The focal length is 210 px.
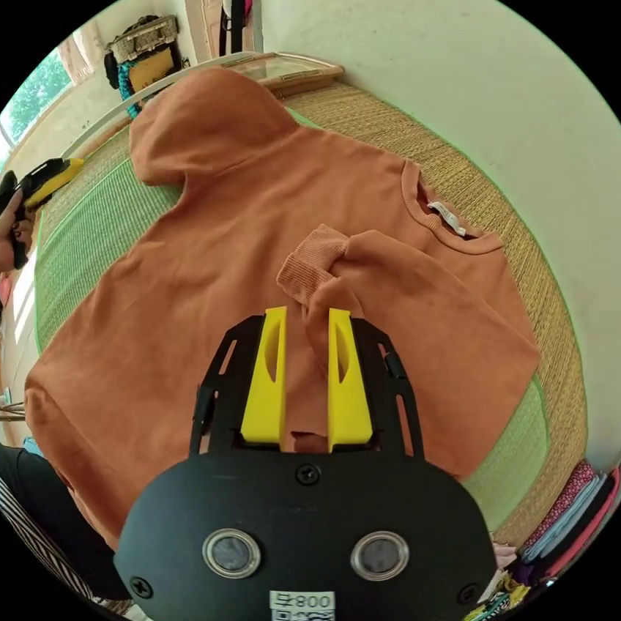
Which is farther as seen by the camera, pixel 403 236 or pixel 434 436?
pixel 403 236

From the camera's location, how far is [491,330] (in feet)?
0.772

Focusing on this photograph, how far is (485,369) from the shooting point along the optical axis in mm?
221

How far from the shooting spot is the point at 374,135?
32.1 centimetres

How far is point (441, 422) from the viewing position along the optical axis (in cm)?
20.5

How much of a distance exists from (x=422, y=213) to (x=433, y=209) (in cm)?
3.3

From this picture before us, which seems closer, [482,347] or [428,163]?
[482,347]

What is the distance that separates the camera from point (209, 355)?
22.6 cm

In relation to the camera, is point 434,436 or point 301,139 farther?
point 301,139

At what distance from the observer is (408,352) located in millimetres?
227

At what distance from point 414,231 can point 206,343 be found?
0.325m

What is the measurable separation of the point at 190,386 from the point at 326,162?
0.384m

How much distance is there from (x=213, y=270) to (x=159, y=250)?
0.342ft

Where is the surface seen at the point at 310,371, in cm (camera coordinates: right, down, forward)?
(0.0, 6.8, 22.3)

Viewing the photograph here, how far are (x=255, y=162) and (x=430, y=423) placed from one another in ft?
1.450

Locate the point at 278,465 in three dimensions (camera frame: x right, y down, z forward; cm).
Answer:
(-0.9, 4.1, 4.5)

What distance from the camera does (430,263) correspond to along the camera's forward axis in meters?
0.230

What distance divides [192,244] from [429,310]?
13.06 inches

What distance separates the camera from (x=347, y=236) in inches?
10.16

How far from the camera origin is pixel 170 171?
0.256 meters

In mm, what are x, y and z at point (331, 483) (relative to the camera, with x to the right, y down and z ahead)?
(5, 44, 41)
